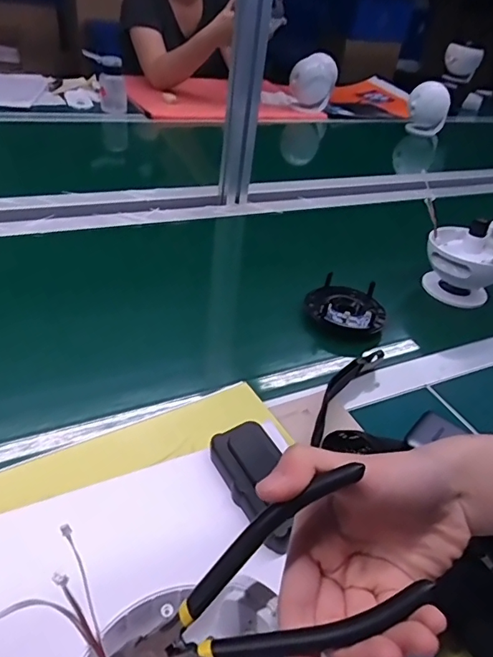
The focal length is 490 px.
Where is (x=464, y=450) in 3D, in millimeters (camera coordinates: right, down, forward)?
(116, 65, 261)

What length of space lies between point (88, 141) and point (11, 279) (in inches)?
18.42

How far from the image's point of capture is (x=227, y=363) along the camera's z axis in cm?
109.1

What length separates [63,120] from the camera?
3.840 feet

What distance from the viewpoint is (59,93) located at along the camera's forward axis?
123.3 cm

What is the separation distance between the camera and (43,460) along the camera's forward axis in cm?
39.4

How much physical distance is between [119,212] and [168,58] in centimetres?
77.9

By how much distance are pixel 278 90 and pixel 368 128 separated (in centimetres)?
31.1

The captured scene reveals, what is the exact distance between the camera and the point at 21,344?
3.195 ft

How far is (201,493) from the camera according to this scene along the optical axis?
408 millimetres

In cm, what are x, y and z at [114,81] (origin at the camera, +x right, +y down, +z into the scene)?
(-30.6, -57.3, 115.7)

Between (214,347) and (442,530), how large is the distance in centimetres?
85.2

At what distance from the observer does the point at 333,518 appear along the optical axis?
24.2 centimetres

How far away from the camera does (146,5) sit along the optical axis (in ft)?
4.645

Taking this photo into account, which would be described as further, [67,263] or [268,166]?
[268,166]

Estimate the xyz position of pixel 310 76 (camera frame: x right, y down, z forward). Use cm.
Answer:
(17.4, -69.0, 135.4)

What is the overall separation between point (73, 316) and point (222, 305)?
11.84 inches

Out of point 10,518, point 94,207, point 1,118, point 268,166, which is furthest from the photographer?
point 268,166

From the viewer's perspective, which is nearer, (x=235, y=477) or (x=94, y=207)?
(x=235, y=477)

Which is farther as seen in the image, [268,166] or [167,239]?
[268,166]

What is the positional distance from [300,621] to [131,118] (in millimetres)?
1209

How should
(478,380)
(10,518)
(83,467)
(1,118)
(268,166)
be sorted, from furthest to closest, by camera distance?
1. (268,166)
2. (1,118)
3. (478,380)
4. (83,467)
5. (10,518)

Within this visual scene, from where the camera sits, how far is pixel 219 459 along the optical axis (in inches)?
16.06
